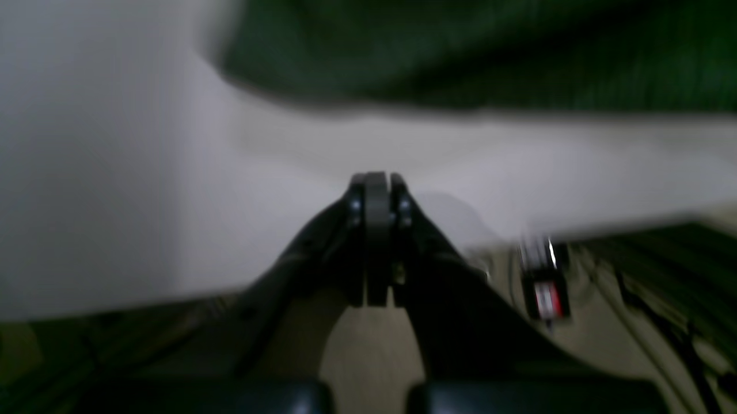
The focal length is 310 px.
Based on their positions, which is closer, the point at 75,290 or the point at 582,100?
the point at 582,100

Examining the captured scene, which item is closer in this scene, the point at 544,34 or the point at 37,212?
the point at 544,34

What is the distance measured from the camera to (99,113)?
0.161m

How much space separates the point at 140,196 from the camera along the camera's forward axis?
0.169 metres

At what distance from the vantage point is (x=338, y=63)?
13.6 centimetres

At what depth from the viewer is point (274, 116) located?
0.146 metres

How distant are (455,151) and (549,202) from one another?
4.7 centimetres

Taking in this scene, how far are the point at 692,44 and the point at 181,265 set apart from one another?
0.836ft

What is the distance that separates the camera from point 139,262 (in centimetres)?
18.1

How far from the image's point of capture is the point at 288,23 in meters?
0.136

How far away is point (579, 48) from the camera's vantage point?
123mm

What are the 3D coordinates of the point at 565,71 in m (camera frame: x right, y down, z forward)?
(0.077, -0.056, 0.125)

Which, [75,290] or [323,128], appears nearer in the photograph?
[323,128]

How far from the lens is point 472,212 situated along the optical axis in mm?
143

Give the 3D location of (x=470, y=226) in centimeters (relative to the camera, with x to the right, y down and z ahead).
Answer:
(4.5, 0.8, 14.5)

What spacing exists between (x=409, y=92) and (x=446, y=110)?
18 mm

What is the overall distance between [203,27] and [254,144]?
0.055 meters

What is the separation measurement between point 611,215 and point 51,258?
0.311 metres

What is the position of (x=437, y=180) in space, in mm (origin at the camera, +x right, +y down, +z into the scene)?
(29, -13, 142)

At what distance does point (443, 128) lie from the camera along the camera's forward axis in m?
0.136

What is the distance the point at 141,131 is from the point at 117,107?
0.017 m
